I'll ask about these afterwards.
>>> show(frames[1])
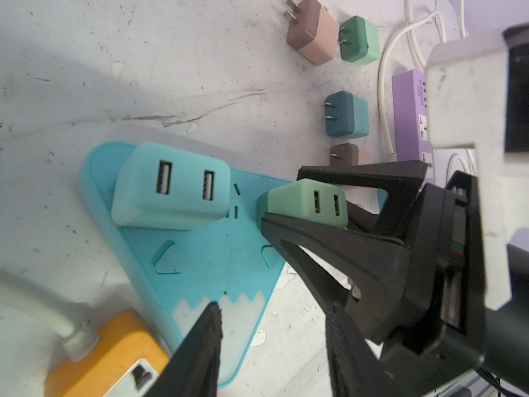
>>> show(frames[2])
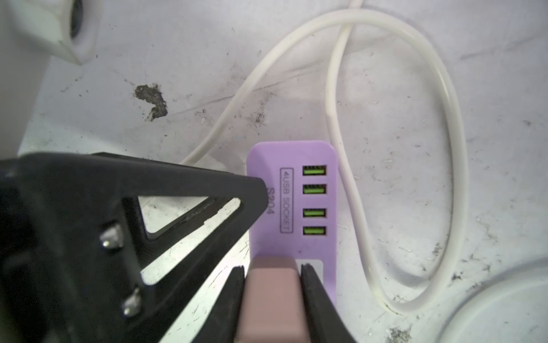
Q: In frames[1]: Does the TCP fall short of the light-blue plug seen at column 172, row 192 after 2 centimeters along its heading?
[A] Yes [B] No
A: A
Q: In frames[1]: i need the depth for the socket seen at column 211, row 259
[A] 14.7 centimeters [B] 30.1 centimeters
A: A
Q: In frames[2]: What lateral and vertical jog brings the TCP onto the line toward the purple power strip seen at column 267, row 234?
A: left by 0.1 centimeters, up by 1.1 centimeters
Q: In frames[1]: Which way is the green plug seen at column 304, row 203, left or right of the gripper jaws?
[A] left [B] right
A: B
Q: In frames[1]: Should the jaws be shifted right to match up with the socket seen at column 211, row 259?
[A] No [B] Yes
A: A
